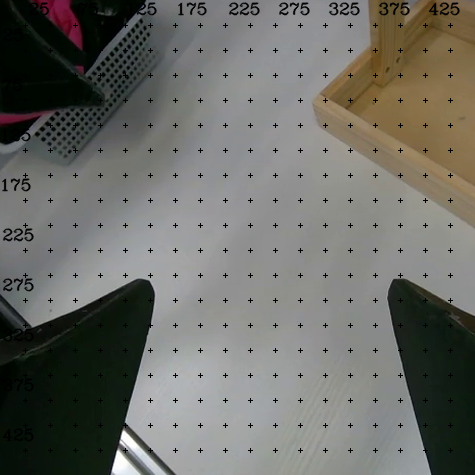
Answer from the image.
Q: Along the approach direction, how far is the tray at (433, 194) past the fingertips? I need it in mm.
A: 246 mm
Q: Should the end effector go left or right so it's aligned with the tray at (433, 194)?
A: Right
